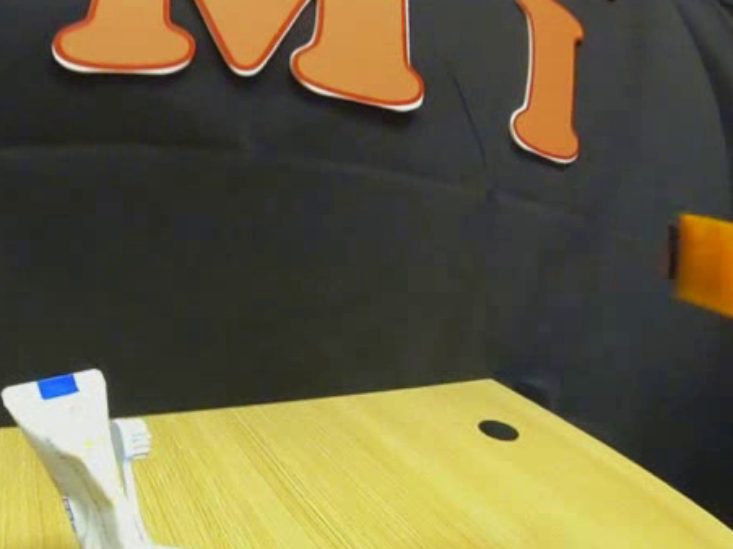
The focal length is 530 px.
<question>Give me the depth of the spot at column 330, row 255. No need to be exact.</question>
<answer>Its depth is about 0.62 m.</answer>
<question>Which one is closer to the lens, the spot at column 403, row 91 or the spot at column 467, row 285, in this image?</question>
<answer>Pretty sure it's the spot at column 403, row 91.</answer>
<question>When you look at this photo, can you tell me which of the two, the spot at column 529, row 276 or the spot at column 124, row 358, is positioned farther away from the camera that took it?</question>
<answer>Looks like the spot at column 529, row 276.</answer>
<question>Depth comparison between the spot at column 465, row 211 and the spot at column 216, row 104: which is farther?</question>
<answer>the spot at column 465, row 211</answer>
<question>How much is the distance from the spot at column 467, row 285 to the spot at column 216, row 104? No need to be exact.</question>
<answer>Best guess: 0.45 m.</answer>
